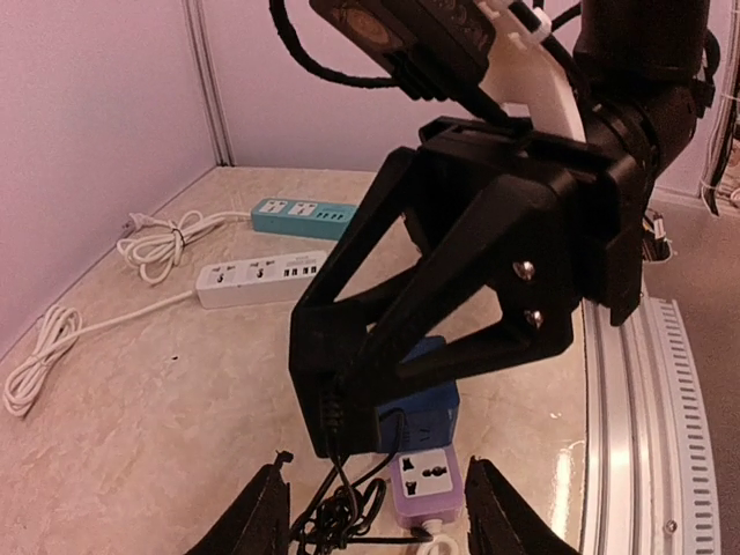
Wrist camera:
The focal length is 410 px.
If a spotlight sweeping sideways lit the white power strip at x=281, y=278 first and then the purple power strip at x=424, y=476, which way was it moving, left or right? Return JSON.

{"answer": "right"}

Sweeping your eyes left to right across the picture, which one do you see second, the white power strip at x=281, y=278 or the purple power strip at x=424, y=476? Return JSON.

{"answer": "the purple power strip"}

With scissors working down from the picture's top, which of the white power strip at x=281, y=278 or the purple power strip at x=424, y=476 do they reach first? Return JSON.

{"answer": "the white power strip"}

Suppose someone insists the purple power strip at x=424, y=476 is not closer to the camera than the white power strip at x=281, y=278. Are they wrong or right? Return JSON.

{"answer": "wrong"}

